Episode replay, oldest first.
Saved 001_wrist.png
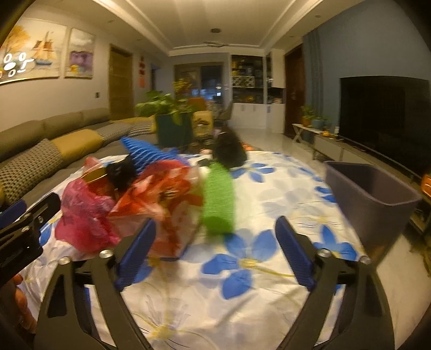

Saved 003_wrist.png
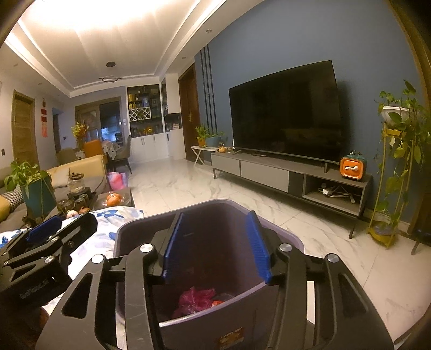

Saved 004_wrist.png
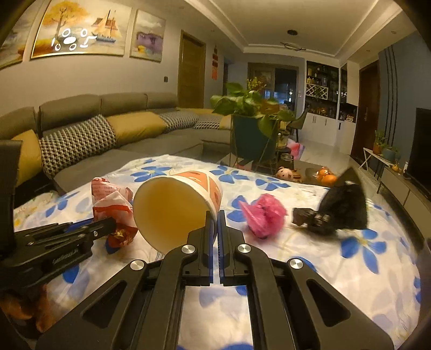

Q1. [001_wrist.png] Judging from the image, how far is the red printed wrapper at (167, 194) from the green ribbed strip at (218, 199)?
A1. 7.2cm

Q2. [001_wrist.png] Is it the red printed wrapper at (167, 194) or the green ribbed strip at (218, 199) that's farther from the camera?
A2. the green ribbed strip

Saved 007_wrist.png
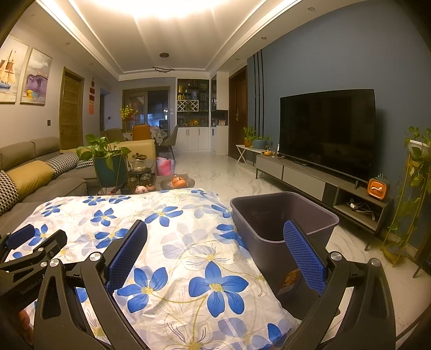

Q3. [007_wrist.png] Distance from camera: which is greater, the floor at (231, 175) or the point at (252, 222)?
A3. the floor at (231, 175)

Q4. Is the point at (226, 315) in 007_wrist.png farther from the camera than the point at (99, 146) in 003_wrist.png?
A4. no

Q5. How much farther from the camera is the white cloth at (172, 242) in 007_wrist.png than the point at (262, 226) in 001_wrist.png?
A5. 10.7cm

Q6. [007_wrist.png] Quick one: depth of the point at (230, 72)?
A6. 403.8cm

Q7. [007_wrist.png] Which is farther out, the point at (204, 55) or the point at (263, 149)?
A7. the point at (204, 55)

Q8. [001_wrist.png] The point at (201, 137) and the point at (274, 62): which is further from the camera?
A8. the point at (274, 62)

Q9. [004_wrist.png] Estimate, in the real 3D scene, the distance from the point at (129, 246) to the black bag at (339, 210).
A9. 30.0cm

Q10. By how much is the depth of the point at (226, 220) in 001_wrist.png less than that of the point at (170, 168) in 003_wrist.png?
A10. 327.1cm

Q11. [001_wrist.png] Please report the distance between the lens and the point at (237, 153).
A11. 38.3cm

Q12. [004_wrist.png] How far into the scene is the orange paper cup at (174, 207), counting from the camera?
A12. 13.7cm

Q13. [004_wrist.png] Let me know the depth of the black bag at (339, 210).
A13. 18.5cm

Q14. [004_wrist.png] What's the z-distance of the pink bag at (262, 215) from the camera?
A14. 21.1cm

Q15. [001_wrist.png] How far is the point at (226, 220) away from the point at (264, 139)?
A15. 342.9cm

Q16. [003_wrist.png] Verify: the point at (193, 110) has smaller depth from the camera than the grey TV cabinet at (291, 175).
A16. no

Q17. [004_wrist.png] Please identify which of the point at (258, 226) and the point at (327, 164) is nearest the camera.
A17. the point at (258, 226)

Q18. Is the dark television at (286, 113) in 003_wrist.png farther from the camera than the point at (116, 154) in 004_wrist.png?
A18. yes

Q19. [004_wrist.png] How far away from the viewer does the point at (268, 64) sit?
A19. 390.9cm

